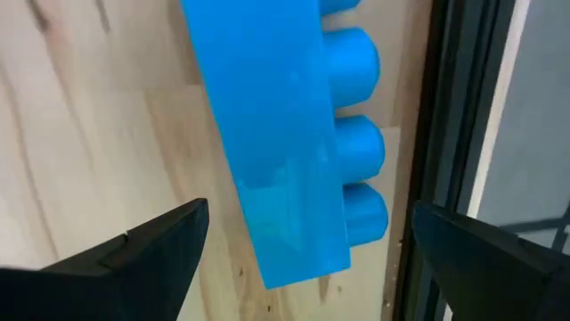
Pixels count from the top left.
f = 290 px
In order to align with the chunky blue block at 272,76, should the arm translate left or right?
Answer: I'm going with left.
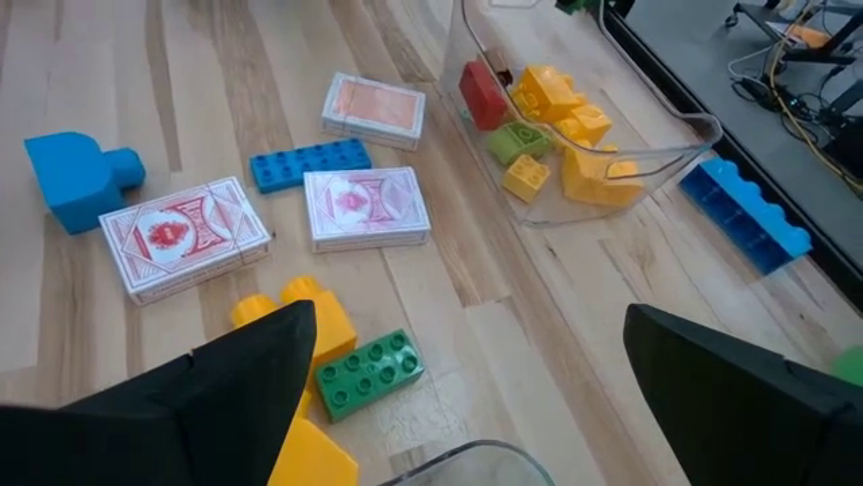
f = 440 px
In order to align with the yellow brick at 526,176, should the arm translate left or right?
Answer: I'm going with right.
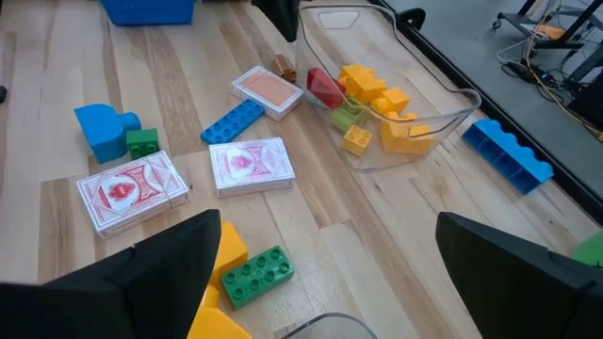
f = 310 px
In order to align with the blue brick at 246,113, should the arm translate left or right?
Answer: I'm going with left.
